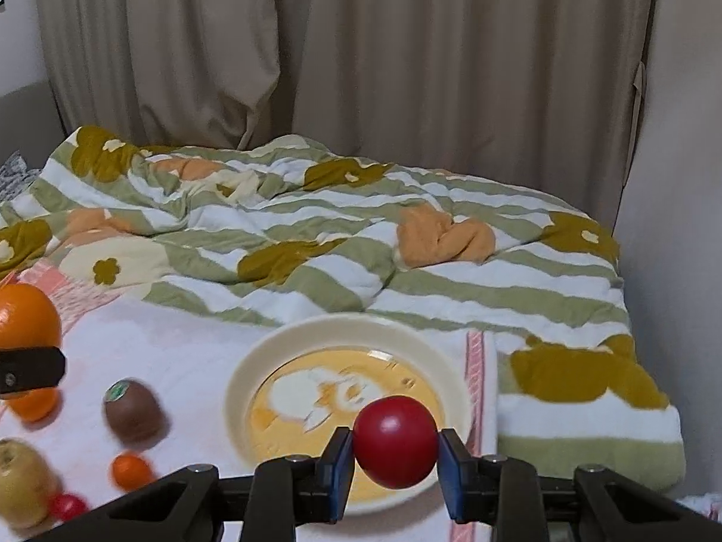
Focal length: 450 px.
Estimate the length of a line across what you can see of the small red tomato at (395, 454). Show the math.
Actual size: about 3.0 cm
Edges: (394, 396), (397, 488)
Apparent size = sqrt((397 - 394)^2 + (488 - 396)^2) = 92 px
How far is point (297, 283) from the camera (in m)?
0.73
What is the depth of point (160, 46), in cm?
109.1
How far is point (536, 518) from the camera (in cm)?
7.2
